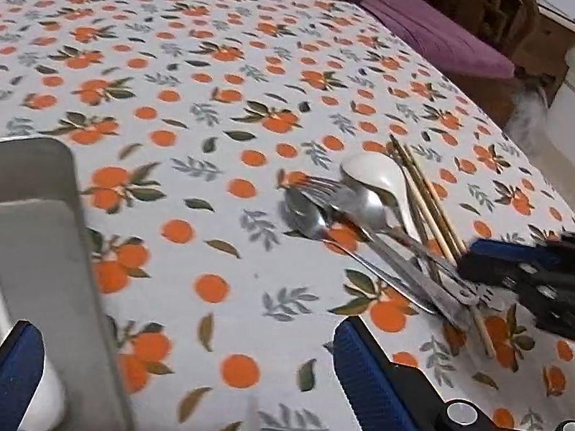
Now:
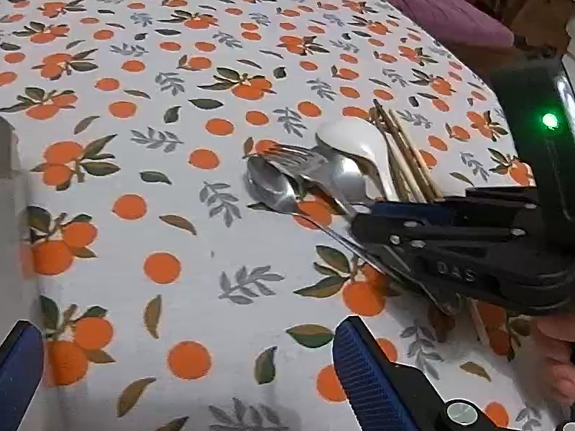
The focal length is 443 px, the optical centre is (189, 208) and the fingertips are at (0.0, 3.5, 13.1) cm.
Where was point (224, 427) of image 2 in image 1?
[273, 430]
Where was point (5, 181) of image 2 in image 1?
[60, 203]
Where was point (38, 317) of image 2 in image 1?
[100, 332]
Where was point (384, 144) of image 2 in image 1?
[402, 176]
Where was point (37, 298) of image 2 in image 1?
[98, 314]
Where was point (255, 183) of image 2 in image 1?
[290, 212]
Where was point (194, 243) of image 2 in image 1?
[238, 265]
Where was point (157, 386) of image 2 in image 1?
[213, 394]
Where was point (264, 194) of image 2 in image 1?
[298, 222]
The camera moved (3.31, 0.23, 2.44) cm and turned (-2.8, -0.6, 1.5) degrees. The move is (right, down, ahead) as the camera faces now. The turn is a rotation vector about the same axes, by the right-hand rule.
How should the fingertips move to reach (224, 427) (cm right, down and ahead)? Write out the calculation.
Same point in image 1: (273, 430)
Lens distortion: too large to triangulate
Depth ~ 19.0 cm
Right of the camera ~ 1.6 cm
Down from the camera ~ 10.3 cm
From the fingertips = (right, down, depth) - fingertips = (1.6, 10.3, 19.0) - (0.0, 3.5, 13.1) = (1.6, 6.8, 5.9) cm
Would the fingertips close on that exact spot? no
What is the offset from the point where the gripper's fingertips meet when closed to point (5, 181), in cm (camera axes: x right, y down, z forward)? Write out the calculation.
Same point in image 1: (60, 203)
Lens distortion: too large to triangulate
Depth ~ 27.7 cm
Right of the camera ~ -12.3 cm
Down from the camera ~ -1.8 cm
From the fingertips = (right, down, depth) - fingertips = (-12.3, -1.8, 27.7) - (0.0, 3.5, 13.1) = (-12.3, -5.3, 14.6) cm
Would the fingertips close on that exact spot? no
